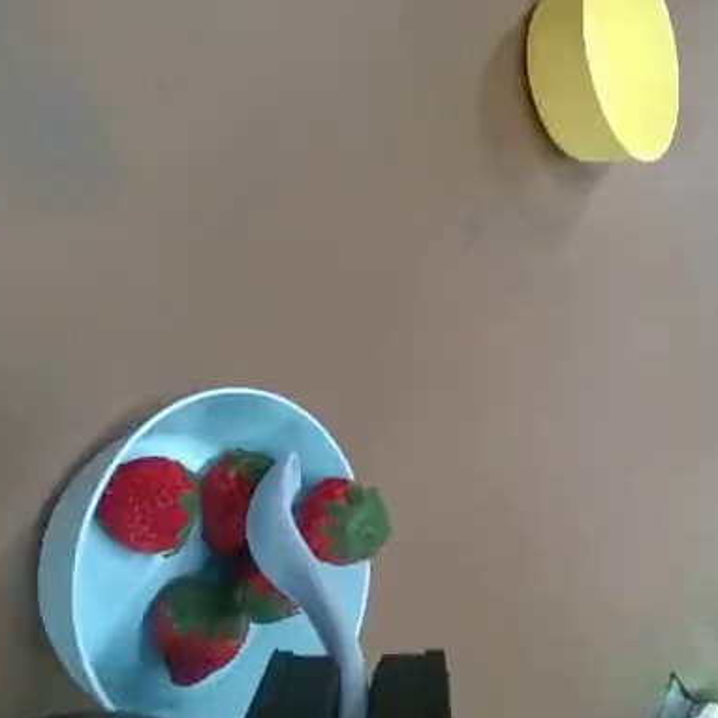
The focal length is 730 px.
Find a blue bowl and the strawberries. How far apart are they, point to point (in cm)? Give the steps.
Blue bowl: at (98, 593), depth ≈ 24.1 cm
Strawberries: at (344, 523), depth ≈ 25.7 cm
Difference in the image plane ≈ 8.4 cm
Depth difference = 25.7 - 24.1 = 1.6 cm
Total distance = sqrt(difference in the image plane^2 + depth difference^2) = sqrt(8.4^2 + 1.6^2) = 8.6 cm
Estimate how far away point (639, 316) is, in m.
0.537
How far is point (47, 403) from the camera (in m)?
0.236
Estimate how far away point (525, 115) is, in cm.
42.2
